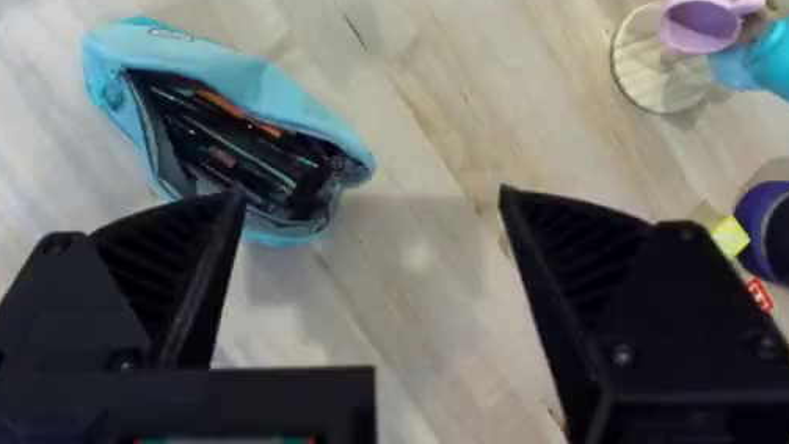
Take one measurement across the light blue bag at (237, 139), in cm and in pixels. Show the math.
Real size ≈ 21.2 cm
Opposite edges: (82, 64), (344, 190)
Apparent size = √((344 − 82)² + (190 − 64)²) = 291 px
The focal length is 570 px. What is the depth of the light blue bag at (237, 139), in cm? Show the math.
Depth = focal length × real size ÷ apparent size = 570 × 21.2 ÷ 291 = 41.5 cm
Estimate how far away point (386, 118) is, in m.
0.488
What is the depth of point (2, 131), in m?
0.446
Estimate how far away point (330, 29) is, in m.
0.483
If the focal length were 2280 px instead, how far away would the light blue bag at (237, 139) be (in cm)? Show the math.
Depth = focal length × real size ÷ apparent size = 2280 × 21.2 ÷ 291 = 166.1 cm
